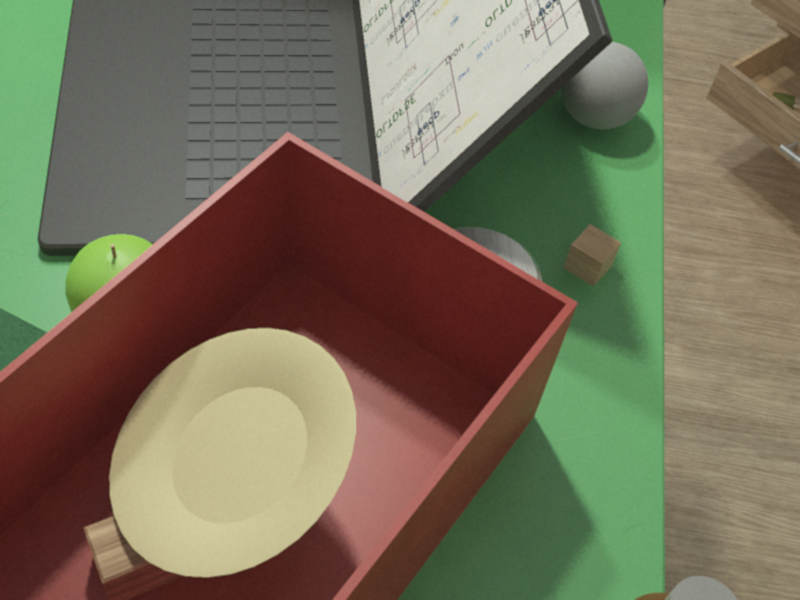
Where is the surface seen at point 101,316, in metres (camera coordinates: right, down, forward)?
(-0.156, 0.009, 0.529)

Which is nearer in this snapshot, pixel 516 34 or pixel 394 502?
pixel 394 502

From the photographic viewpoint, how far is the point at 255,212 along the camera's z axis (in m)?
0.612

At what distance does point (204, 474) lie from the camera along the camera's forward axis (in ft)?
1.770

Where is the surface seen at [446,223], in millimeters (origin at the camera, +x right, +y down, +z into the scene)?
(34, -55, 731)

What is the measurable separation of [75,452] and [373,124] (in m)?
0.327

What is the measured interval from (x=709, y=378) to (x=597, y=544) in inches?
45.78

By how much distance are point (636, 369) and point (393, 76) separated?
11.04 inches

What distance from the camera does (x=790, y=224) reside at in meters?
1.913

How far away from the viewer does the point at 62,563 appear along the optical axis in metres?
0.554

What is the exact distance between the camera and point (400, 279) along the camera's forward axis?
2.046 feet

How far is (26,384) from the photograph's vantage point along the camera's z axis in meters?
0.504

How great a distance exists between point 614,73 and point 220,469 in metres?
0.421

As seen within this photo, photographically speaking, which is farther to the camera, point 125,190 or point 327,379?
point 125,190

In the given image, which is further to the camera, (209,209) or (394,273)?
(394,273)

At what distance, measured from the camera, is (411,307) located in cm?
63.6

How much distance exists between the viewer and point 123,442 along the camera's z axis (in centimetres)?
55.4

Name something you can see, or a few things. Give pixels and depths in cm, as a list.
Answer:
- laptop (299, 73): 79.6 cm
- block (591, 255): 69.1 cm
